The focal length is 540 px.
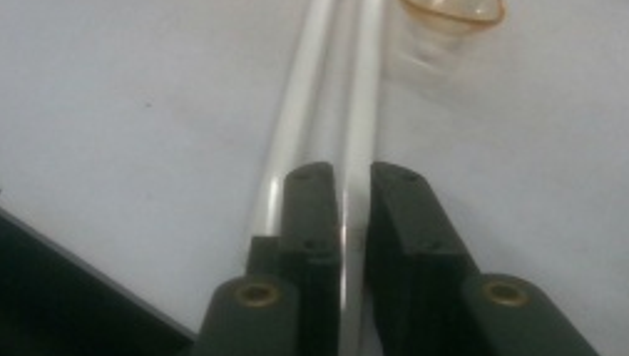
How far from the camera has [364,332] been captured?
0.290 ft

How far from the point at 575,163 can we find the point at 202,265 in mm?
86

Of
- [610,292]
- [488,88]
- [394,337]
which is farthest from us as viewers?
[488,88]

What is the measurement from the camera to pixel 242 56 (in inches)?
5.43

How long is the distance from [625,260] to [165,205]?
9.8 cm

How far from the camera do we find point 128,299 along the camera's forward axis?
0.364 ft

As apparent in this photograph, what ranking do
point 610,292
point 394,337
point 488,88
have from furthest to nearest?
point 488,88 > point 610,292 > point 394,337

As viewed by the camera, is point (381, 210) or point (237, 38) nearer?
point (381, 210)

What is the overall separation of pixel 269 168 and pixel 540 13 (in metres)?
0.08

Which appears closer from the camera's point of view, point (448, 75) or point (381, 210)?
point (381, 210)

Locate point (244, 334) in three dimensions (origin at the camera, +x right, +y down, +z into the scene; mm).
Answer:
(-8, 17, 60)

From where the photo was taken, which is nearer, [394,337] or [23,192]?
[394,337]

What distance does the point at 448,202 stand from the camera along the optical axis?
11.9cm

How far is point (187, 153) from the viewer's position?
0.410 ft

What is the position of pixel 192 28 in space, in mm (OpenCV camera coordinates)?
(-32, -40, 142)

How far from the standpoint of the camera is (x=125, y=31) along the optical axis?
142 millimetres

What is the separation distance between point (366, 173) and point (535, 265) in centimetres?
4.0

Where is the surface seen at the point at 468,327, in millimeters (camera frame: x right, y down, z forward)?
(19, 18, 67)

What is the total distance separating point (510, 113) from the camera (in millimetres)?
129

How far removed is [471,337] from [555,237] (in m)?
0.06

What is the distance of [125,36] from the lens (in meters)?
0.14

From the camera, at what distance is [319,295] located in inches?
2.90

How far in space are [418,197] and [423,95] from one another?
52mm
